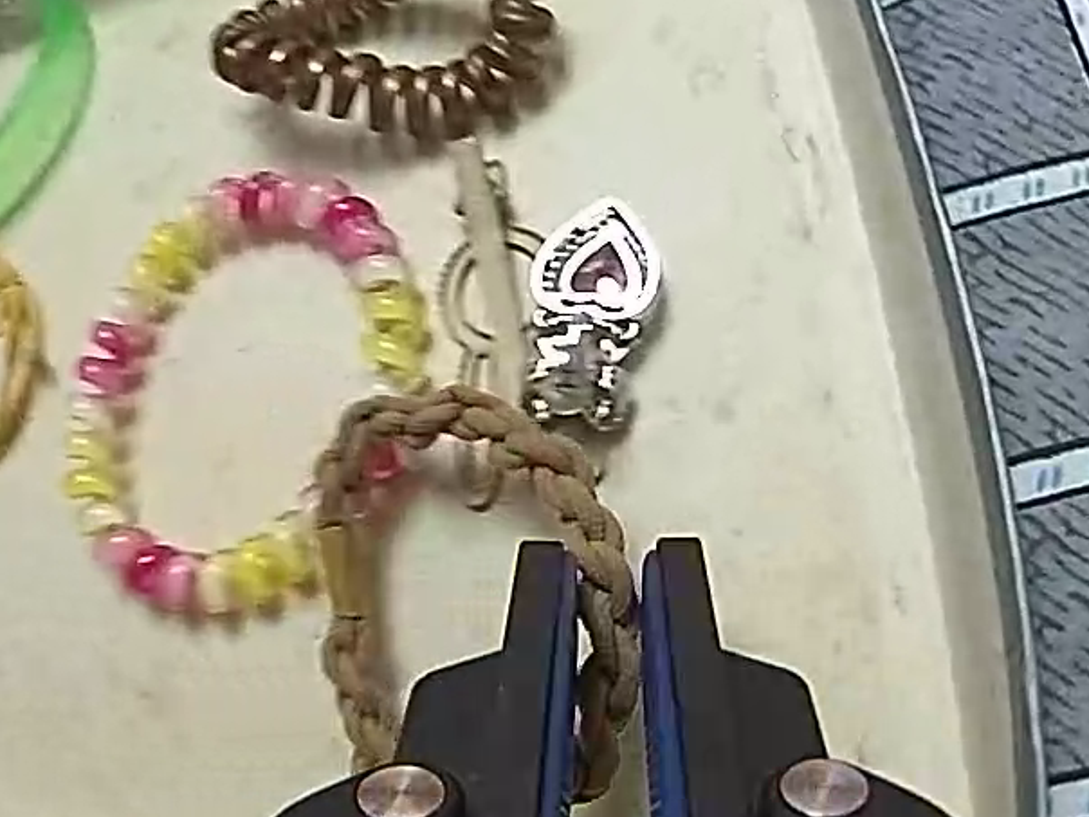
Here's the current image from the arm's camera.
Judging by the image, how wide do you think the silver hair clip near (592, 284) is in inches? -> It measures about 0.7 in.
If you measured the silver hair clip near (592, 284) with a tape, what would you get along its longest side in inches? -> My estimate is 1.3 in.
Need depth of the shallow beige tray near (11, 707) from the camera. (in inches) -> It's roughly 6.2 in from the lens.
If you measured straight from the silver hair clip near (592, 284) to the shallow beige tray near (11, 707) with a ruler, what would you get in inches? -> ~4.7 in
